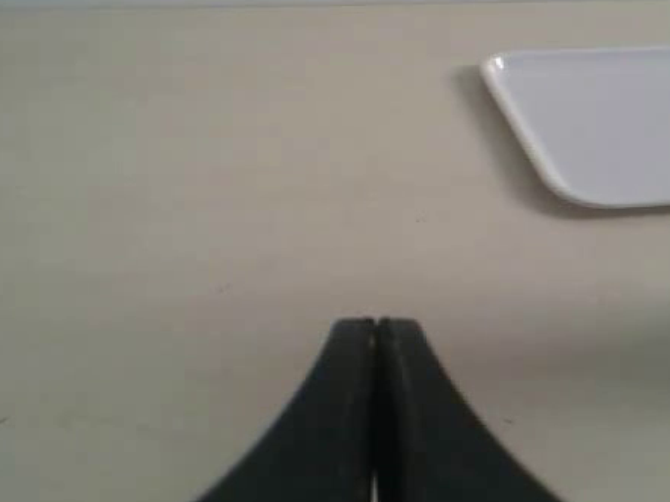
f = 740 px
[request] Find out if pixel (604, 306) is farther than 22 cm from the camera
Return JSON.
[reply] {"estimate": true}
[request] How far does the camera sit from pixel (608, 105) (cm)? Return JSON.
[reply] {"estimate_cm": 51.3}
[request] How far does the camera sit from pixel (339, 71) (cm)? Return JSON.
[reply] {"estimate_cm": 54.8}
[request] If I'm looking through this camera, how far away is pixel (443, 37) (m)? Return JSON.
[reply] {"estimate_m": 0.595}
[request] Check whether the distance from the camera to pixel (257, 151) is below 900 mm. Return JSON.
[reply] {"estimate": true}
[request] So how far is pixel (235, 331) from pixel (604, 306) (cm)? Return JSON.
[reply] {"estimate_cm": 18.0}
